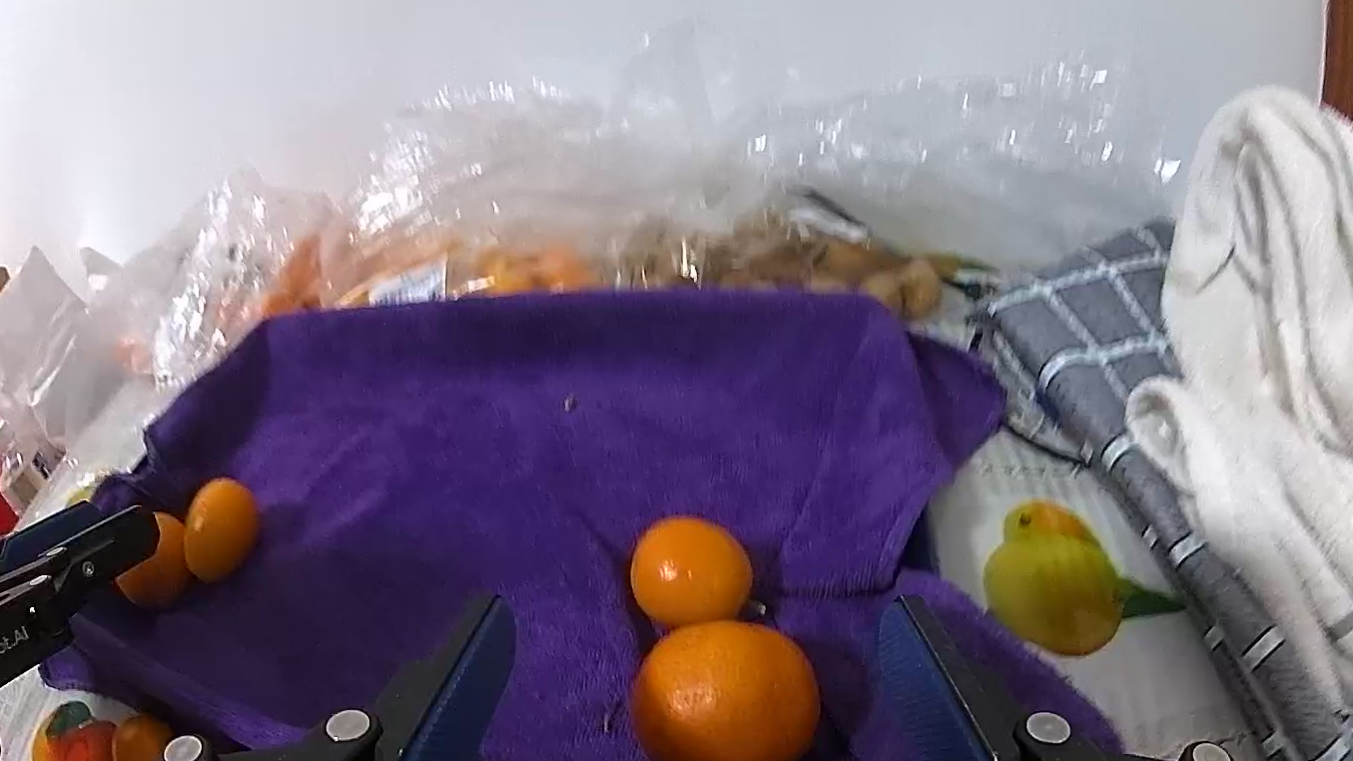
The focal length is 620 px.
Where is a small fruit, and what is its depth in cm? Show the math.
Location: (691, 569)
Edges: (629, 582), (749, 560)
Size in pixels = sqrt((749 - 629)^2 + (582 - 560)^2) = 122 px
Physical size: about 3.2 cm
Distance = focal length * physical size / size in pixels = 620 * 3.2 / 122 = 16.3 cm
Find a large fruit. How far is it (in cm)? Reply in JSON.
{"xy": [726, 698], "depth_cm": 11.8}
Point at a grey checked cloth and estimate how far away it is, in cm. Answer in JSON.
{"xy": [1138, 476], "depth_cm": 16.4}
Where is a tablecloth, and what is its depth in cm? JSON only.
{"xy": [1063, 523], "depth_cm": 19.0}
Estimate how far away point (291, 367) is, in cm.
27.4
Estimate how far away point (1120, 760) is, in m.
0.064
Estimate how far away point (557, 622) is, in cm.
17.3
